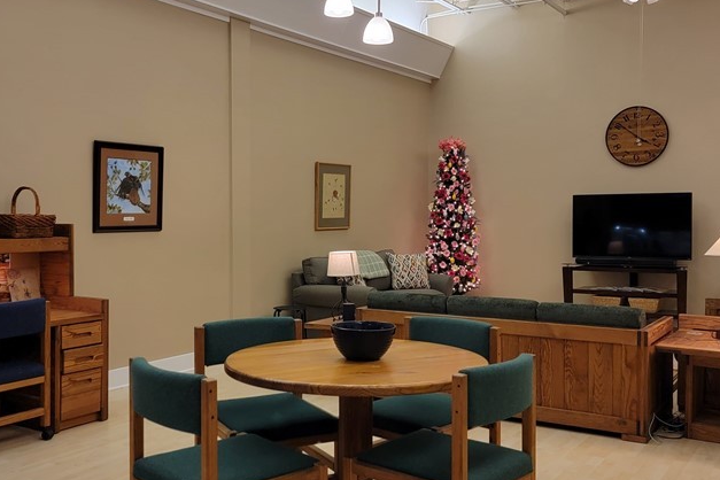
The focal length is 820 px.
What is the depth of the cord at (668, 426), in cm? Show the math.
Opposite edges: (650, 432), (686, 432)
Physical size ≈ 21.0 cm
Size in the image = 686 - 650 = 36 px
Distance from the camera = focal length · physical size / size in the image = 820 · 21.0 / 36 = 478.3 cm
